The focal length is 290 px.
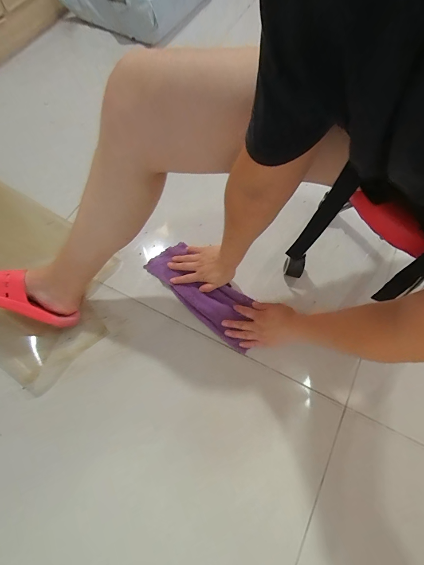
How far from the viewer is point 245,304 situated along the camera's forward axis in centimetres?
67.2

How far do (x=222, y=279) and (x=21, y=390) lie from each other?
49.8 centimetres

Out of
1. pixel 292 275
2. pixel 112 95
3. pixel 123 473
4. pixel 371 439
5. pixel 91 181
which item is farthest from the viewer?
pixel 292 275

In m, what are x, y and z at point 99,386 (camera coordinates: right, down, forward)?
(-0.241, 0.224, 0.595)

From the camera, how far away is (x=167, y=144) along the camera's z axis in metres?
0.423

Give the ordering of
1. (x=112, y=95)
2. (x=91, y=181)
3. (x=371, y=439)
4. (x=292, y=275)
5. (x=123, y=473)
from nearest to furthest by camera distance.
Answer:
(x=112, y=95) → (x=91, y=181) → (x=123, y=473) → (x=371, y=439) → (x=292, y=275)

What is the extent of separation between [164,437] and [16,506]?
28.5 cm

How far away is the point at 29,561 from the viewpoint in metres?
0.446

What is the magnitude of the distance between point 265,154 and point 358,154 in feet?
0.295

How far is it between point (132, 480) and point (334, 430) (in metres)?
0.414

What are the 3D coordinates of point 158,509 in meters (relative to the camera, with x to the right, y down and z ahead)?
(-0.098, 0.414, 0.489)

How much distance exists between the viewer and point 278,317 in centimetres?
57.9

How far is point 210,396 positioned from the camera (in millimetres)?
603

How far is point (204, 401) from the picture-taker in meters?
0.598

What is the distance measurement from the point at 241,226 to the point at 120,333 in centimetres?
38.4

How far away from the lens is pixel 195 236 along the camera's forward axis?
78.7cm

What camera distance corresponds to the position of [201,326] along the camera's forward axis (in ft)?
2.163

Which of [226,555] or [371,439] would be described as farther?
[371,439]

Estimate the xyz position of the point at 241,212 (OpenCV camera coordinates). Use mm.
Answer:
(41, -96, 420)

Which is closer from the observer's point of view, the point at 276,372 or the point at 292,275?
the point at 276,372

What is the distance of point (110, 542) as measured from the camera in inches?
18.25

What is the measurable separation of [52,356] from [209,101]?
0.570 m

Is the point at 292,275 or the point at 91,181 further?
the point at 292,275
